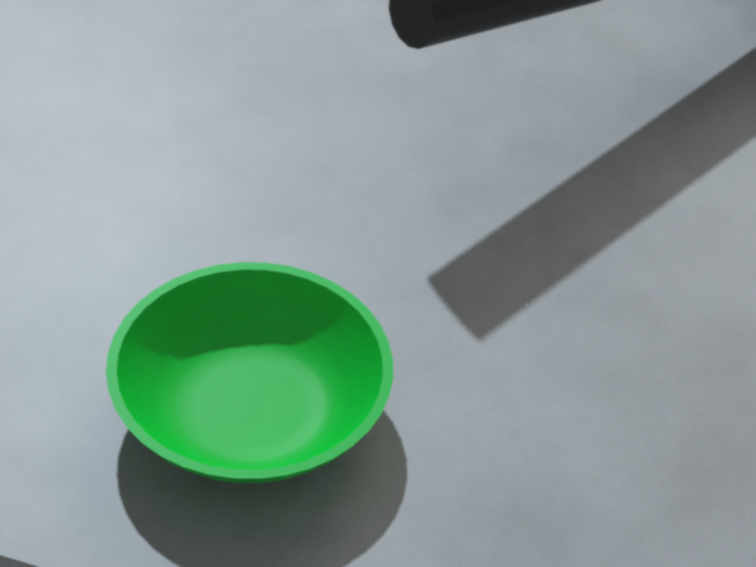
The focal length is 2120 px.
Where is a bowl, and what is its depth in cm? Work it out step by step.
Location: (249, 371)
Edges: (105, 372), (393, 372)
Size in pixels = 393 - 105 = 288 px
Physical size ≈ 8.1 cm
Depth = focal length × physical size / size in pixels = 2120 × 8.1 / 288 = 59.6 cm
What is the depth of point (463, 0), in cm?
63.8
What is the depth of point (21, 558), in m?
0.58
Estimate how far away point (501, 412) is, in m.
0.62
